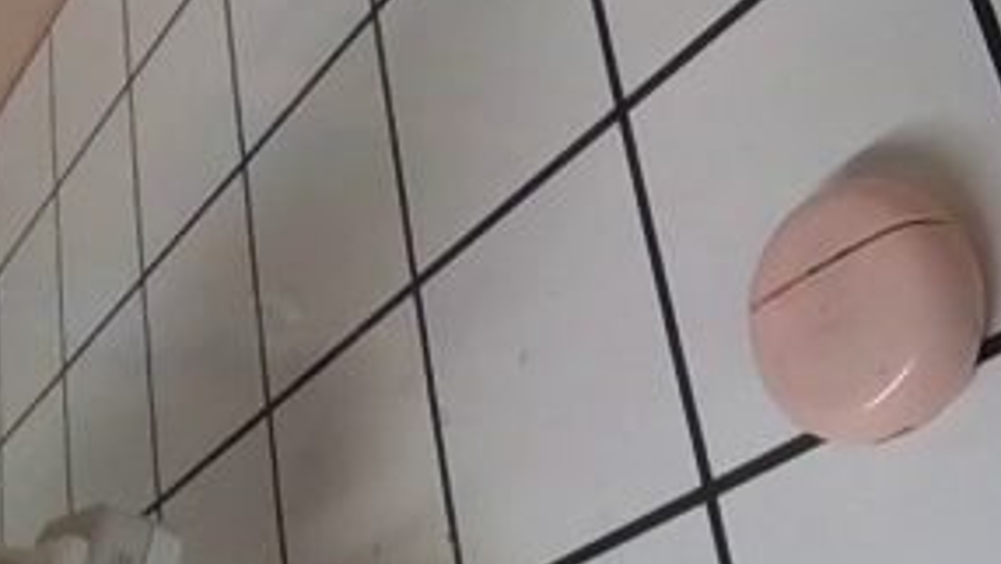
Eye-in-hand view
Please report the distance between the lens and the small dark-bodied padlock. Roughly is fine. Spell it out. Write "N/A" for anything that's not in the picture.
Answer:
N/A
Find a closed pink case and give the pixel. Write "N/A" for anything that's not in the picture.
Answer:
(869,310)
